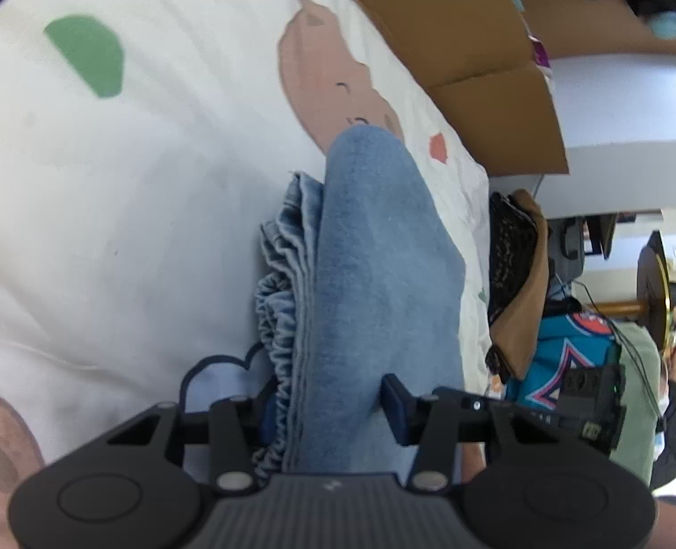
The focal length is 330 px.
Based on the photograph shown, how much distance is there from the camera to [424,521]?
4.4 cm

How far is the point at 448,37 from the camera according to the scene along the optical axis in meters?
0.38

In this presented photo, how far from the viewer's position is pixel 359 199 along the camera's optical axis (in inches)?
5.33

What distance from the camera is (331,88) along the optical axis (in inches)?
9.50

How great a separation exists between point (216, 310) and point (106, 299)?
0.05 metres

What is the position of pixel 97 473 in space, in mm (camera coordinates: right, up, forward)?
(-52, -41, 47)

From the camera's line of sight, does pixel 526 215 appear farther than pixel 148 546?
Yes

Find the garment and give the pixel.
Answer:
(376,276)

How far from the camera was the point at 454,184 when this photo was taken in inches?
19.01

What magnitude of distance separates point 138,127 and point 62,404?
0.11m

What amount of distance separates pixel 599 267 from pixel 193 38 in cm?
241.3

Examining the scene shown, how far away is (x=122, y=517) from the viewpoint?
1.50 inches

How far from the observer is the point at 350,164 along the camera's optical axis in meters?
0.13

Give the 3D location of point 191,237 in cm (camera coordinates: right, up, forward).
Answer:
(-6.2, 1.7, 13.0)

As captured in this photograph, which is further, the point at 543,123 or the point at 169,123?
the point at 543,123

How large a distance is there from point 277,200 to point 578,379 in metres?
0.29

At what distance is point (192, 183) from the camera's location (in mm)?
132

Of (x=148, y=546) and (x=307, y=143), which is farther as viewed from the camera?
(x=307, y=143)
